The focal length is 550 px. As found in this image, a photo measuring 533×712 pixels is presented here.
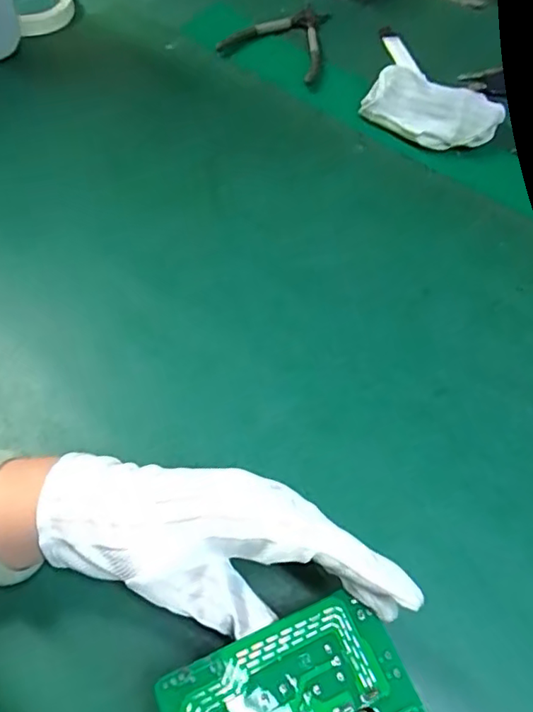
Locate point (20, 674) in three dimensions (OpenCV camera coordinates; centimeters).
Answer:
(-13.0, 16.8, 29.3)

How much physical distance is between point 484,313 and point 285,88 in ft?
1.015

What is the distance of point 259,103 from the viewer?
1.800 feet

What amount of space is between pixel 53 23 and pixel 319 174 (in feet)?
1.114

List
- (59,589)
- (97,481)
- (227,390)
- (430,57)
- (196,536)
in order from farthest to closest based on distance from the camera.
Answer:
(430,57) → (227,390) → (59,589) → (97,481) → (196,536)

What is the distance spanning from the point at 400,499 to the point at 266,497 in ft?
0.408

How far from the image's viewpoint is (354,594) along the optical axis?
0.270 metres

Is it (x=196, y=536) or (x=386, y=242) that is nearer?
(x=196, y=536)

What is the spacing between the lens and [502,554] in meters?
0.347

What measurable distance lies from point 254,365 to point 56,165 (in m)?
0.283

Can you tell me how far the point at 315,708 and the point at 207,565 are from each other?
0.262 ft

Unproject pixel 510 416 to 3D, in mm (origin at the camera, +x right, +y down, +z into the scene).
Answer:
(175, 43, 398)

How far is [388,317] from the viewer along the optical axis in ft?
1.430

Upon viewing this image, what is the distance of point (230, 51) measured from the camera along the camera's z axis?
595 millimetres

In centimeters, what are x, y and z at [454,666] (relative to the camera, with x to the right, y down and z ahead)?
(10.6, 17.5, 31.2)

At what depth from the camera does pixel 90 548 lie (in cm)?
26.7

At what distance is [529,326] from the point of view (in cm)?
43.5

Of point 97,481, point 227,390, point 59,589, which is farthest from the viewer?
point 227,390

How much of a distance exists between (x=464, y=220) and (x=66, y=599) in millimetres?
435

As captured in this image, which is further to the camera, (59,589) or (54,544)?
(59,589)

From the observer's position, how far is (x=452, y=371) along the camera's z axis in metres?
0.413

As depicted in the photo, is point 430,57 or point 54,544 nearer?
point 54,544

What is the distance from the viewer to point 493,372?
41.5cm
